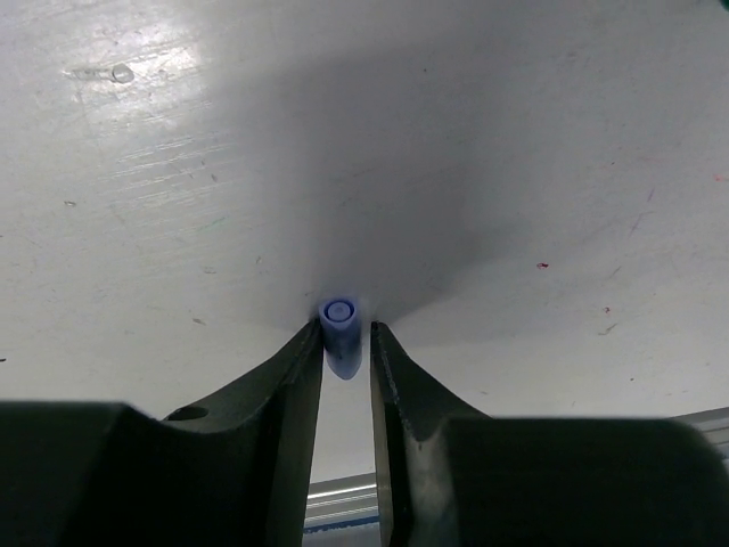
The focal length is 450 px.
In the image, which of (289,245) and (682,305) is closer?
(289,245)

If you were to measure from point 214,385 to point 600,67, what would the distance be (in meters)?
0.156

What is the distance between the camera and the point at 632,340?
176 millimetres

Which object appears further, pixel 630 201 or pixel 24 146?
pixel 630 201

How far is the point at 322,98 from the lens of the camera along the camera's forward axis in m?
0.090

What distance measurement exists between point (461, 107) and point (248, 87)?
4.4 cm

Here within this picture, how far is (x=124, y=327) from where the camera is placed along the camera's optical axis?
13.7cm

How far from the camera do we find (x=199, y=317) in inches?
5.41

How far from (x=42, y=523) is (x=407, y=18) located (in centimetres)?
8.6

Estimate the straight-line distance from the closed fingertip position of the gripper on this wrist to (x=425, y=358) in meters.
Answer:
0.038

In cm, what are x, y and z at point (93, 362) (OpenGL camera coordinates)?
(-9.1, -2.9, -15.0)

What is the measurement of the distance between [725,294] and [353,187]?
145mm

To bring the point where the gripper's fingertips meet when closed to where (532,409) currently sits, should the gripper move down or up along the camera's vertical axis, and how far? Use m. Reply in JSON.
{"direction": "down", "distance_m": 0.047}

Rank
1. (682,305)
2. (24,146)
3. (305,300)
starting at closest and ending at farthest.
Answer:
(24,146) < (305,300) < (682,305)

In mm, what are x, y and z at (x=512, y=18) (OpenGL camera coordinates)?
(28, 48, -82)

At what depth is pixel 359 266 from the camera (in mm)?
128

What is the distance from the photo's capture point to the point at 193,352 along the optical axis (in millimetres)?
151

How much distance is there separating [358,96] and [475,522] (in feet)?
0.266

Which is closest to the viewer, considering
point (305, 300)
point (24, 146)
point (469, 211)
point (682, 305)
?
point (24, 146)

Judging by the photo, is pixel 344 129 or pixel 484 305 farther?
pixel 484 305

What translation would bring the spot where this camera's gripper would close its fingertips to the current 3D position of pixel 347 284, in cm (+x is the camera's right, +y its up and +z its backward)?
(0.1, 1.5, 1.6)

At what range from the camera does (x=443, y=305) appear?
146 millimetres

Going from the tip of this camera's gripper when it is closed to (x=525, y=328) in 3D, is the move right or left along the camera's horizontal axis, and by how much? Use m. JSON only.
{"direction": "right", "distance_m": 0.065}

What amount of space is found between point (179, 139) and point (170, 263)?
0.039 m

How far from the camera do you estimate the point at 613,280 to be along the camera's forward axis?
0.478 feet

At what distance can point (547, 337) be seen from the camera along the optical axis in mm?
168

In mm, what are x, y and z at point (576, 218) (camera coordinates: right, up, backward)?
(59, 16, -122)
